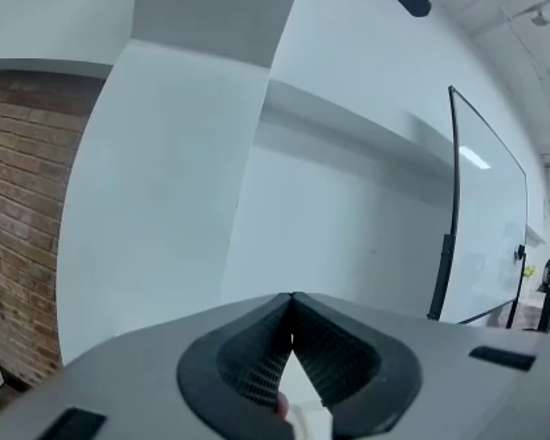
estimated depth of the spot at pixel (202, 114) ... 411 millimetres
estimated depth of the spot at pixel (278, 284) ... 678 millimetres
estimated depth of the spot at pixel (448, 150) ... 675 millimetres
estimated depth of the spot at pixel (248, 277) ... 652 millimetres
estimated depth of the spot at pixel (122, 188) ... 382 millimetres
